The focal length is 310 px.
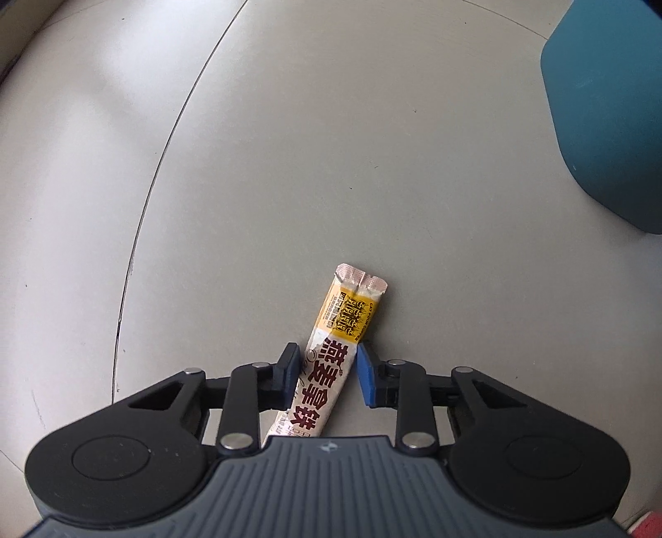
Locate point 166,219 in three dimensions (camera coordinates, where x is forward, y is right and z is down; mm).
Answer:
(149, -87, -30)

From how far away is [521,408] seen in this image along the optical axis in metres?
0.063

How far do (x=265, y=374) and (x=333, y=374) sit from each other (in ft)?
0.139

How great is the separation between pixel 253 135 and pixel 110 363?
152 millimetres

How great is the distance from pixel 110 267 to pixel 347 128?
0.156 metres

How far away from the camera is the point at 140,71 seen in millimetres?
162

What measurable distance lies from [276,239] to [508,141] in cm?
16.1

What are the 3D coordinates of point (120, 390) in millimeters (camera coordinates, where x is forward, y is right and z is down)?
(136, -116, 64)

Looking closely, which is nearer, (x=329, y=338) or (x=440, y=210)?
(x=329, y=338)

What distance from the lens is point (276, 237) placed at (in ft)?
0.493

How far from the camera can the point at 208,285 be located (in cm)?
14.6

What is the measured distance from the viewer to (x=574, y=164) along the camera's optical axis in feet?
0.518

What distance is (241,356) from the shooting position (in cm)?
14.0

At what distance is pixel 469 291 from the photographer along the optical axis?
5.96 inches

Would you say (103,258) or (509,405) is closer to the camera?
(509,405)

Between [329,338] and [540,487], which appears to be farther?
[329,338]

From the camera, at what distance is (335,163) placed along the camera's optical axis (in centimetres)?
15.7
